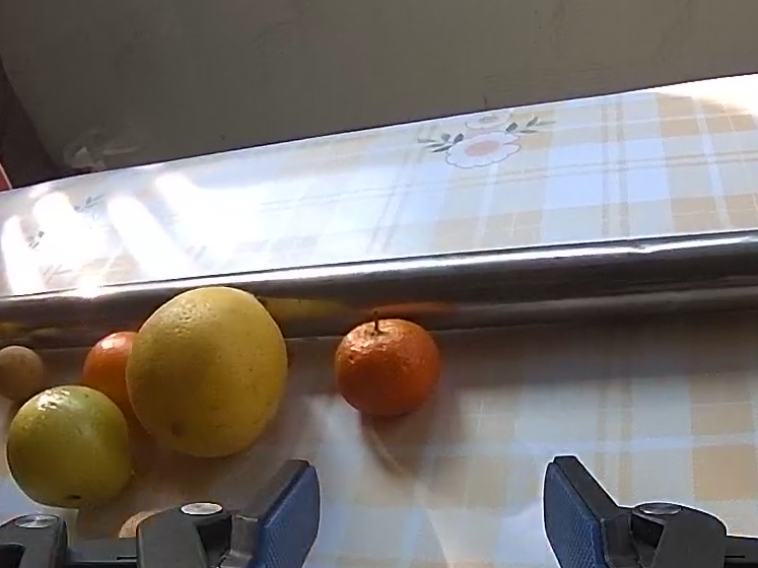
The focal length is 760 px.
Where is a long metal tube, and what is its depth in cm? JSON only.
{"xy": [659, 277], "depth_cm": 24.9}
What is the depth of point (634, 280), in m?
0.252
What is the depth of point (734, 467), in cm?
20.8
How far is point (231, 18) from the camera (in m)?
1.417
